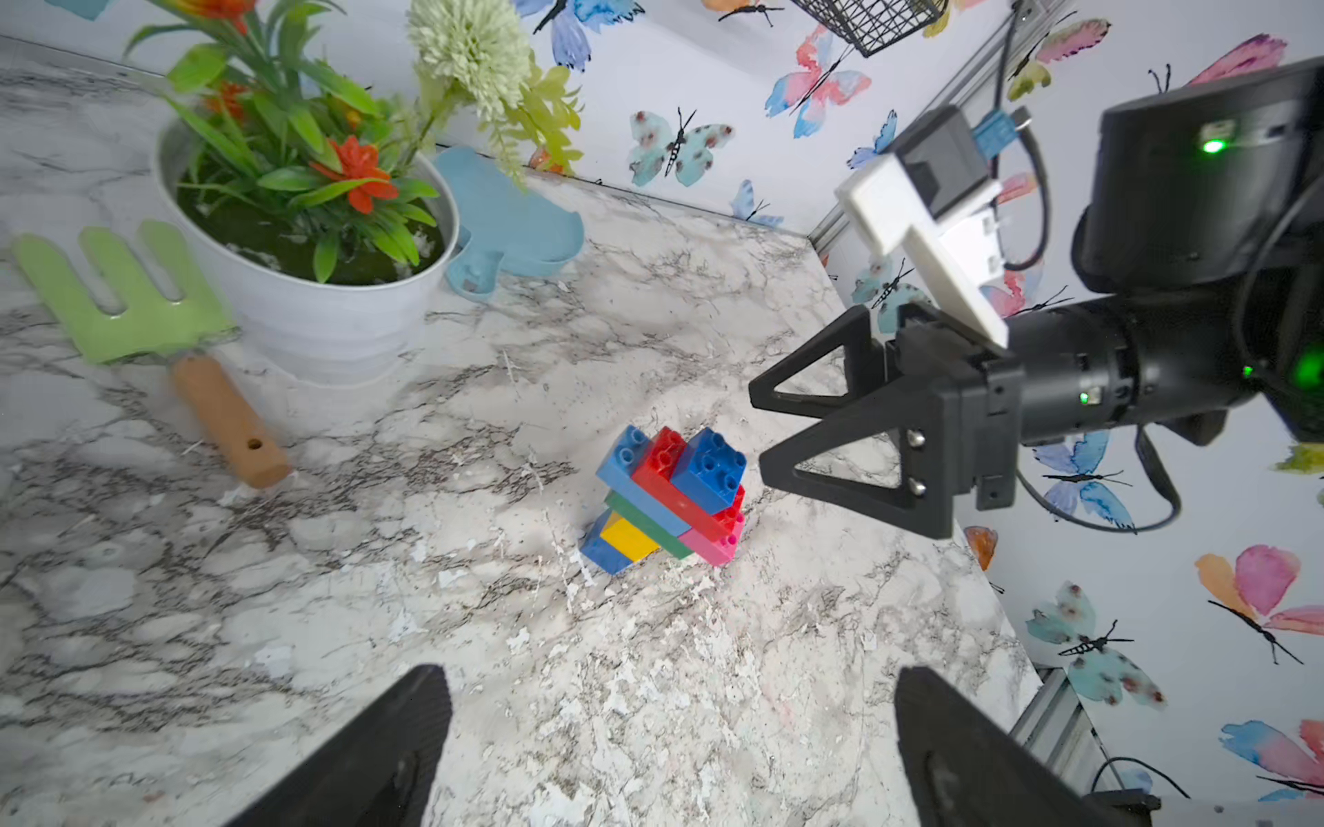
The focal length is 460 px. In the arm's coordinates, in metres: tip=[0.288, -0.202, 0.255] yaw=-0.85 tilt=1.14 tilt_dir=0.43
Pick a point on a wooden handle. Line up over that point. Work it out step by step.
Wooden handle: at (259, 463)
Where the gripper would land: (451, 729)
Error right in the picture ≈ -0.131 m
Error up in the picture ≈ 0.114 m
Picture right, in the arm's axes = (cos(yaw), sin(yaw)) = (cos(-0.85), sin(-0.85)) = (0.660, -0.751)
Picture up, in the arm's axes = (-sin(yaw), cos(yaw)) = (0.751, 0.660)
Move = error right · picture right + error up · picture up = -0.131 · (0.660, -0.751) + 0.114 · (0.751, 0.660) = (-0.001, 0.174) m
New position = tip + move = (0.288, -0.202) + (-0.001, 0.174) = (0.287, -0.028) m
Length of the move = √((-0.001)² + 0.174²) = 0.174 m
Lined up before the move (within 0.02 m)? 0.174 ≥ 0.02, so no
